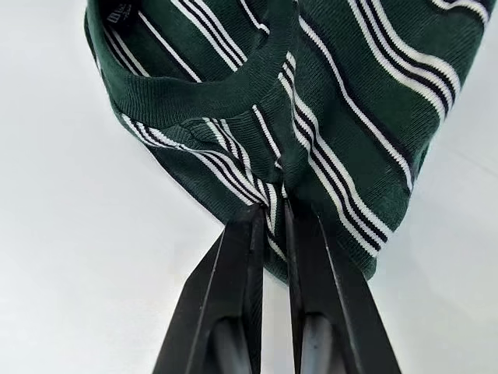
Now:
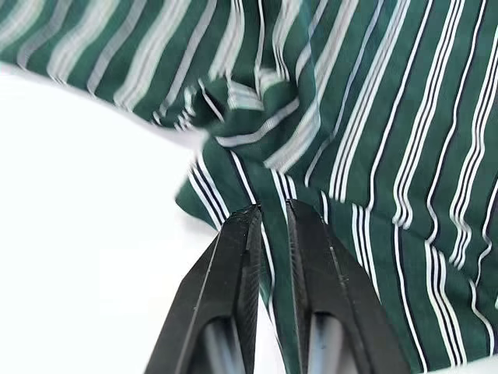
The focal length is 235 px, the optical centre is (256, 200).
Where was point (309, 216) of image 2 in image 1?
on the gripper
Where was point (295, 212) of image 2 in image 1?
on the gripper
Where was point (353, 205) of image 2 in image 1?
moved
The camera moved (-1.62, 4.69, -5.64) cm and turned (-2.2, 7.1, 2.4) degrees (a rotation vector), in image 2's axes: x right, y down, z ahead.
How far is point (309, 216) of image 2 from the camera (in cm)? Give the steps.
In image 1: it moves with the camera, so can't triangulate
Depth by eye: about 7.8 cm
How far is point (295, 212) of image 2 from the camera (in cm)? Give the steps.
In image 1: it moves with the camera, so can't triangulate
Depth by eye: about 8.1 cm
